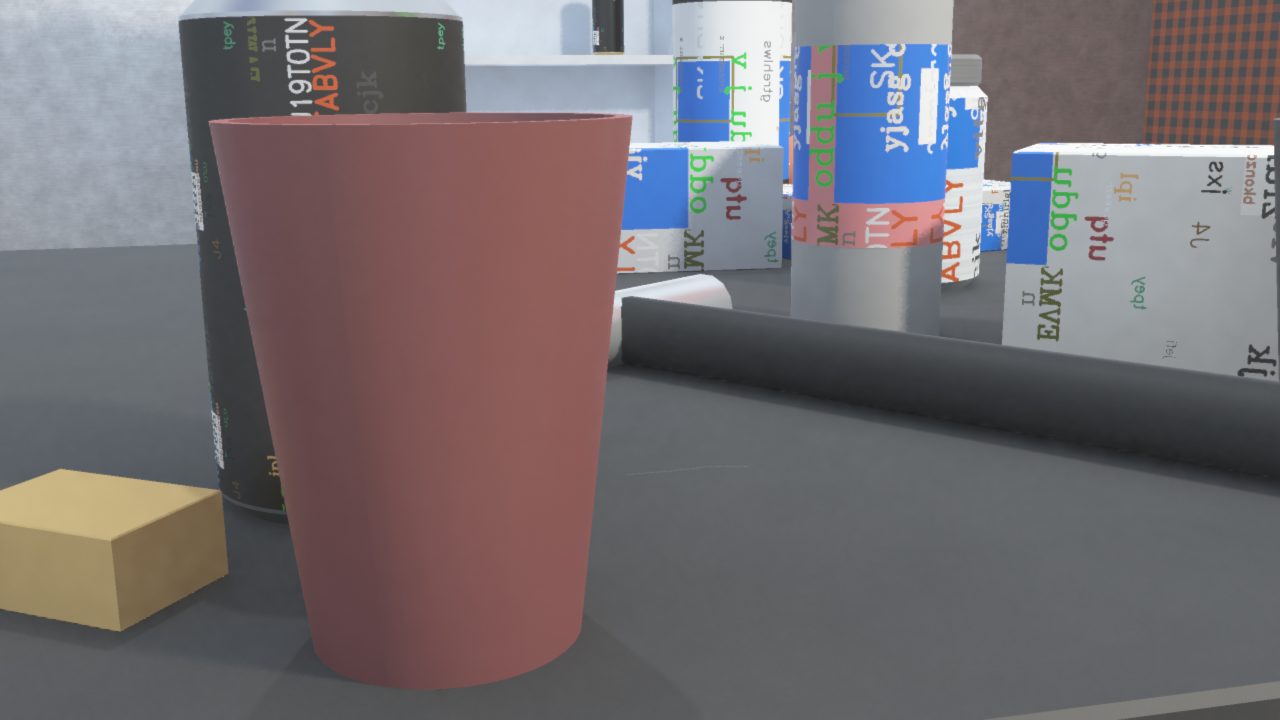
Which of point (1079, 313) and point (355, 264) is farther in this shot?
point (1079, 313)

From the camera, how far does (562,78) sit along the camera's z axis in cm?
222.8

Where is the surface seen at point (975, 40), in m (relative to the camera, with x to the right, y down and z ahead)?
(1.171, -1.115, 4.385)

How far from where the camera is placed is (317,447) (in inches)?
8.19

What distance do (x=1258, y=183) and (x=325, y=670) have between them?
0.34 meters

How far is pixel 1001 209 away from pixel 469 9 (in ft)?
5.12

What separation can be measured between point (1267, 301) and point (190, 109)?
0.34m

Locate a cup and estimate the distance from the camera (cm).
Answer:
(432, 372), 19.9 cm

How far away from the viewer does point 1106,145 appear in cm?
48.0

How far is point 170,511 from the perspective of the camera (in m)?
0.25

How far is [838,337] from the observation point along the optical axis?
0.40m

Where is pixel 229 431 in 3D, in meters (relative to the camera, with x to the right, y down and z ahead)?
(-0.098, 0.017, 0.299)

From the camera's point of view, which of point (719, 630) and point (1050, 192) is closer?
point (719, 630)

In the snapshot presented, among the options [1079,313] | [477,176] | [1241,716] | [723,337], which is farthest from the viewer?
[1079,313]

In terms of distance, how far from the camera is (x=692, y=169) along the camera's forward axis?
2.224 ft

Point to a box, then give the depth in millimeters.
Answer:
[702,207], 683 millimeters

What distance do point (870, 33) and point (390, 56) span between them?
235 mm

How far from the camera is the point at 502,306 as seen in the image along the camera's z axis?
19.9 cm

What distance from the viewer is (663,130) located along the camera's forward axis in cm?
227.3
